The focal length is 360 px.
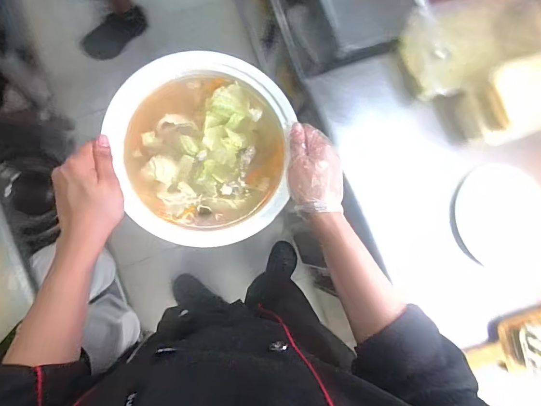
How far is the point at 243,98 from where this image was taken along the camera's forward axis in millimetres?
468

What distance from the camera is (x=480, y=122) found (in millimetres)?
663

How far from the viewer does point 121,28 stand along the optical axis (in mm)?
1281

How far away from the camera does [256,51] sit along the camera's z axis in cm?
129.1

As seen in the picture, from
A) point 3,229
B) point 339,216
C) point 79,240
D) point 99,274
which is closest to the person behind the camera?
point 79,240

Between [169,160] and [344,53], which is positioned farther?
[344,53]

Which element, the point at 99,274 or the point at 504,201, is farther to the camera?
the point at 99,274

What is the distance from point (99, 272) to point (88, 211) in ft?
2.545

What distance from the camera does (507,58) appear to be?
64.6cm

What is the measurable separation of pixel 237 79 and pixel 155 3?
1.432 metres

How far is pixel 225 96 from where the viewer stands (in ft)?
1.502

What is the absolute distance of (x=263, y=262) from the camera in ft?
4.448

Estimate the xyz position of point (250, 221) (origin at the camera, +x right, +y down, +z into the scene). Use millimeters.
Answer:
(-24, 23, 437)

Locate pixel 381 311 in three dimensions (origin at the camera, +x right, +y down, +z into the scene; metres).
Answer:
(0.120, 0.117, 0.389)

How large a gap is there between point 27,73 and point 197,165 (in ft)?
3.180

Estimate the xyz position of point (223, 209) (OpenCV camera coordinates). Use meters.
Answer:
(-0.058, 0.007, 0.444)

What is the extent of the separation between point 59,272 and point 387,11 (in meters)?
0.718

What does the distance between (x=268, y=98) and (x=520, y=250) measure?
703mm

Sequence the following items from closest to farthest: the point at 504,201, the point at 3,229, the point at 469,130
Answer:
the point at 3,229 < the point at 469,130 < the point at 504,201

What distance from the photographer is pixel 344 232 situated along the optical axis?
40.1 cm

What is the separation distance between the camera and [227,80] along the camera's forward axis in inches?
18.06

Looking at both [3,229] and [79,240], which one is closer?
[79,240]

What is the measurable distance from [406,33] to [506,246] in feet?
1.717
